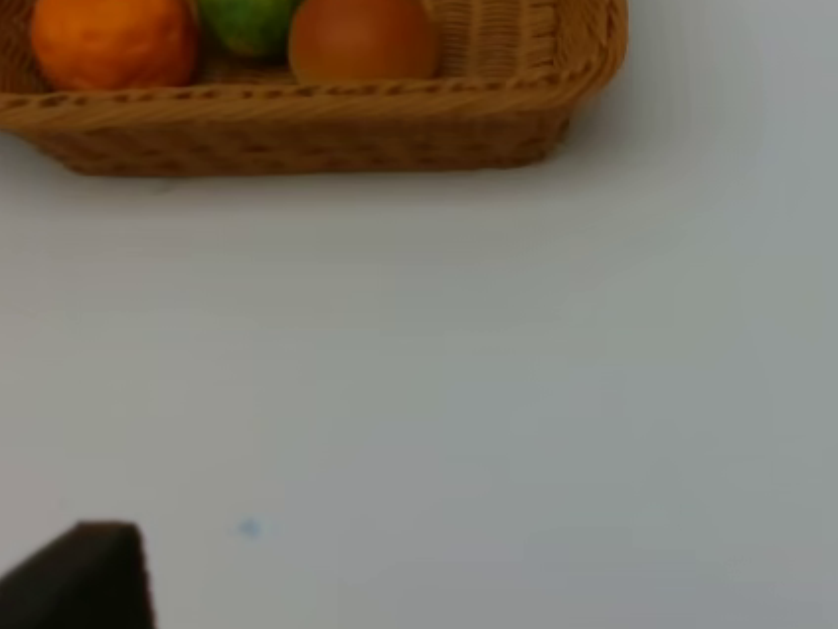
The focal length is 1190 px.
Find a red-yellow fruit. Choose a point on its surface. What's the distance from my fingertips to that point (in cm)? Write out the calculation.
Where the fingertips would meet: pixel (614, 573), depth ≈ 12.0 cm
Red-yellow fruit: pixel (360, 30), depth ≈ 51.0 cm
Ahead = object depth − fingertip depth = 51.0 − 12.0 = 39.0 cm
Right of the fingertips ≈ -9.3 cm
Down from the fingertips ≈ -13.2 cm
Distance = √(ahead² + right² + down²) = √(39.0² + (-9.3)² + (-13.2)²) = 42.2 cm
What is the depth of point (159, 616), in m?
0.401
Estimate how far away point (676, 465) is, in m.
0.432
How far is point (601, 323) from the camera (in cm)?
47.9
